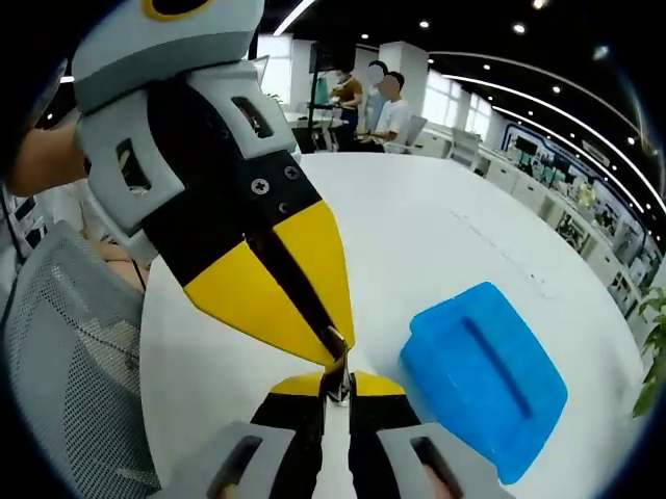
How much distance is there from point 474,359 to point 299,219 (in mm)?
225

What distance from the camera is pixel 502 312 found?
178mm

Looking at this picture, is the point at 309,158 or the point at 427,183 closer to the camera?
the point at 427,183

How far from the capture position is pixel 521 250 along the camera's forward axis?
0.365 meters

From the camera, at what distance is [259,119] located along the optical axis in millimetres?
66

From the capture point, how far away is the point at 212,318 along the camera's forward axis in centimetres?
19.7

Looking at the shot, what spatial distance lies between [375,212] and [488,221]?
304 mm

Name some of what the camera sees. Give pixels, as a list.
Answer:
- tweezers [337, 372]

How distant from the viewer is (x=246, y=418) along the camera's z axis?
132 mm

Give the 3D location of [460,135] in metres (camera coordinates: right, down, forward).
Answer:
(1.511, -1.555, 2.026)

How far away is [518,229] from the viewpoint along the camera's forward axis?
444mm

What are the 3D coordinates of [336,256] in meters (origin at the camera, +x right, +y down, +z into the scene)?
(0.000, -0.002, 0.068)

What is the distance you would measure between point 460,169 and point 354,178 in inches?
24.00

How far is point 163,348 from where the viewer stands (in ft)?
0.521

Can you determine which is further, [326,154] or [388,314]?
[326,154]

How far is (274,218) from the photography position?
61 mm

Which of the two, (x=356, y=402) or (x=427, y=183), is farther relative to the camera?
(x=427, y=183)

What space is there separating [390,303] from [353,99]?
234.2 centimetres
